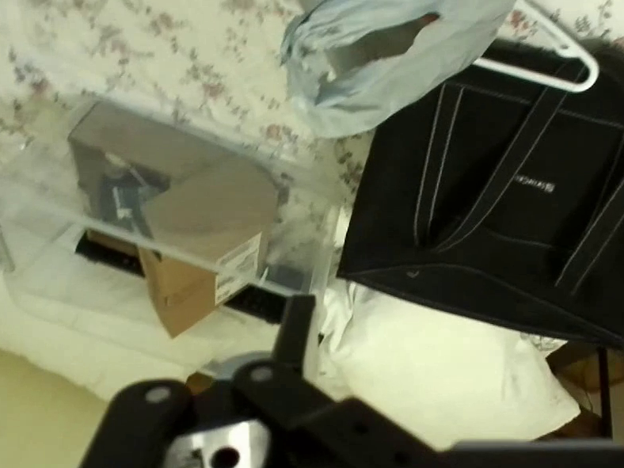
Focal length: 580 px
[request] How far apart are the spot at pixel (163, 371) and the spot at pixel (450, 302) in real space, point to point?
1. 130.5 centimeters 2. 72.9 centimeters
[reply] 2
[request] How far apart are the spot at pixel (263, 173) and the spot at pixel (617, 113) in real space, point to point?
1. 57.9 centimeters 2. 12.6 centimeters 3. 27.0 centimeters 4. 124.3 centimeters
[reply] 1
[request] How far apart are the spot at pixel (559, 310) and the spot at pixel (28, 36) in real space, point to point?
1. 181.1 centimeters 2. 92.7 centimeters 3. 353.9 centimeters
[reply] 2
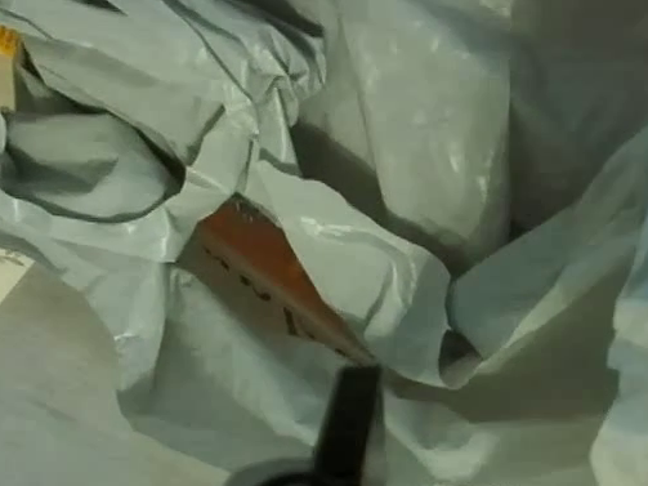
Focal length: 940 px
[request] How far apart are the spot at pixel (532, 67) and the spot at pixel (353, 414) in real space, point to point?
1. 32.3 centimeters 2. 15.6 centimeters
[reply] 2
[request] How far apart are the spot at pixel (202, 368) and the spot at pixel (66, 444) in real space, point to point?
1. 5.2 centimeters 2. 9.8 centimeters 3. 18.6 centimeters 4. 2.8 centimeters
[reply] 1
[request] How far apart are the spot at pixel (486, 215) and the spot at pixel (210, 19) in real space, point to point?
1. 9.5 centimeters 2. 16.1 centimeters 3. 5.6 centimeters
[reply] 1
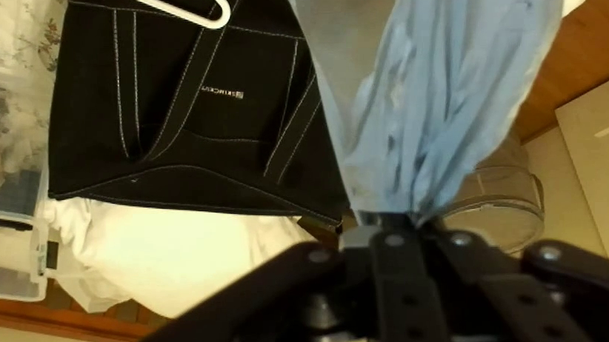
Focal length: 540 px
[request] How far apart are the spot at pixel (413, 55) and the spot at pixel (165, 286) in real space, point to point?
1. 57.4 centimeters 2. 103.8 centimeters
[reply] 2
[request] How far apart are the spot at pixel (476, 38) and the spot at pixel (347, 75) in real space, point to point?
1. 3.5 centimeters 2. 7.4 centimeters
[reply] 1
[request] How far apart are the spot at pixel (241, 119) and the spot at pixel (280, 175) in real space, point to point?
1. 10.2 centimeters 2. 19.3 centimeters
[reply] 1
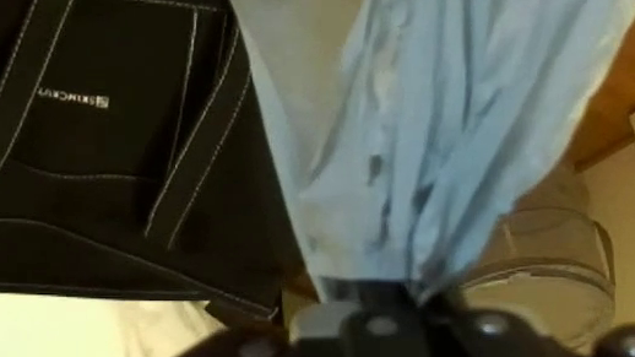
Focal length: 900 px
[request] How far apart are the spot at pixel (547, 128) and the spot at pixel (243, 172) in real space, point to point?
1. 17.1 centimeters 2. 65.4 centimeters 3. 33.4 centimeters 4. 8.7 centimeters
[reply] 2
[request] How far apart are the spot at pixel (76, 215) and the spot at pixel (555, 185) in real space, point to point?
1. 211.8 centimeters 2. 146.0 centimeters 3. 100.6 centimeters
[reply] 2
[request] How far apart are the spot at pixel (391, 340) and the spot at pixel (451, 41) in real space, point to point?
1. 9.3 centimeters 2. 4.6 centimeters
[reply] 2
